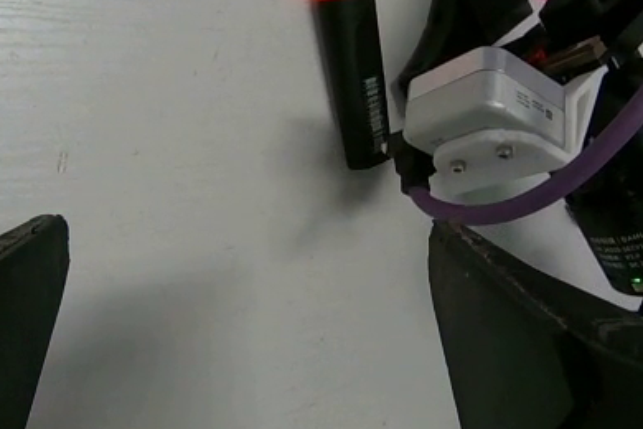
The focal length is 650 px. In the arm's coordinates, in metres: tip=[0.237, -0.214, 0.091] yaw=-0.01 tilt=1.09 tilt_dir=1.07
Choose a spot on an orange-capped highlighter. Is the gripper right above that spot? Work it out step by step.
Orange-capped highlighter: at (348, 20)
Spot straight below the gripper: (90, 214)
Gap right in the image ≈ 0.101 m
Gap up in the image ≈ 0.074 m
Image right, in the arm's axes = (cos(yaw), sin(yaw)) = (cos(-0.01), sin(-0.01)) = (1.000, -0.010)
Image up, in the arm's axes = (-sin(yaw), cos(yaw)) = (0.010, 1.000)
Move = gap right × image right + gap up × image up = 0.101 × (1.000, -0.010) + 0.074 × (0.010, 1.000) = (0.102, 0.073) m
New position = tip + move = (0.237, -0.214) + (0.102, 0.073) = (0.339, -0.141) m
Length of the move = √(0.102² + 0.073²) = 0.125 m
Lined up (within 0.02 m)? 0.125 ≥ 0.02, so no
